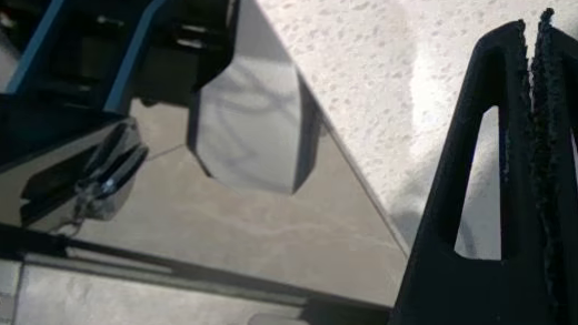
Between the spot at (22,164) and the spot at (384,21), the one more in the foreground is the spot at (384,21).
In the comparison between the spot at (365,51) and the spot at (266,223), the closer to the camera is the spot at (365,51).
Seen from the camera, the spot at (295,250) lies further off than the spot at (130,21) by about 62.4 centimetres.
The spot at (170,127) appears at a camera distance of 152.4 centimetres.
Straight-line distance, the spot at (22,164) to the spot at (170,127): 86.4 centimetres.
